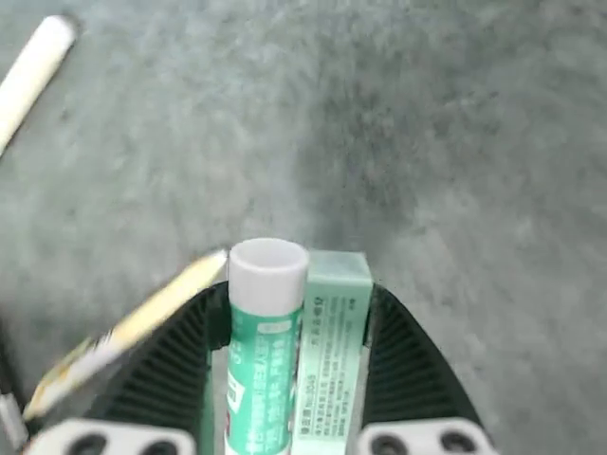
Find the distance between the green-white glue stick at pixel (258, 360) and the camera. In m, please. Leave out the unit.
0.123
Tell me which of the spot at pixel (137, 390) and the spot at pixel (160, 73) sits nearer to the lens.
spot at pixel (137, 390)
Tell me how far into the scene the spot at pixel (112, 40) sits, measured from the camera. In m, please. Leave out the unit.
0.172
What is the distance between the camera and the spot at pixel (487, 230)? In m, please. Leave out the unit.
0.185
Judge whether the spot at pixel (179, 425) lies more than 0.033m away from the camera.
Yes.
what depth is the spot at pixel (15, 235) at
In m, please. Leave out the unit.
0.196
